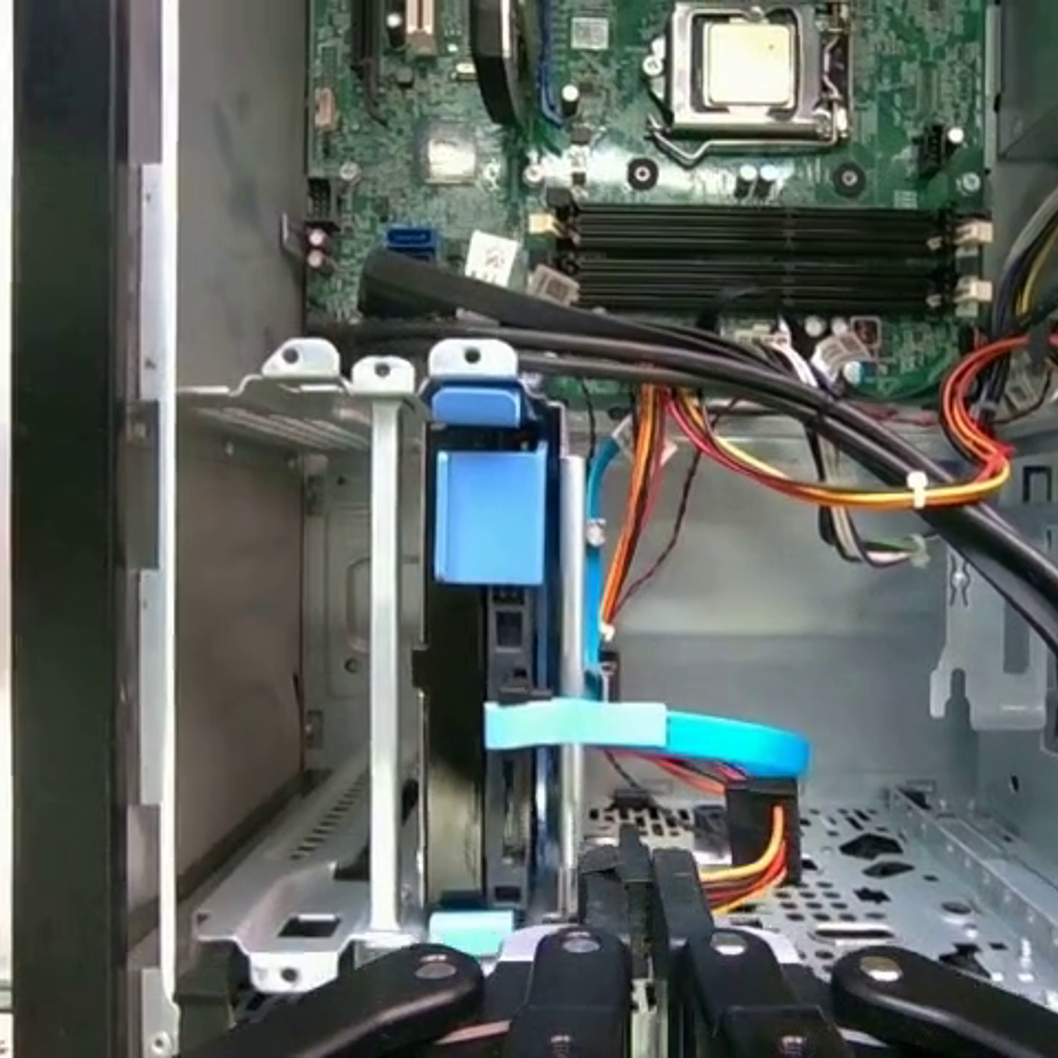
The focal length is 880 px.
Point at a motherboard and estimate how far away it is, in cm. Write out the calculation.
Pixel: (677, 159)
Endpoints: (310, 192), (984, 201)
Span in pixels = √((984 - 310)² + (201 - 192)²) = 674 px
Actual span ≈ 24.2 cm
Depth = focal length · actual span / span in pixels = 880 · 24.2 / 674 = 31.6 cm
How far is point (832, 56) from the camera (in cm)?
31.0
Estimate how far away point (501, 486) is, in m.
0.17
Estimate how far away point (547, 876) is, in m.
0.18
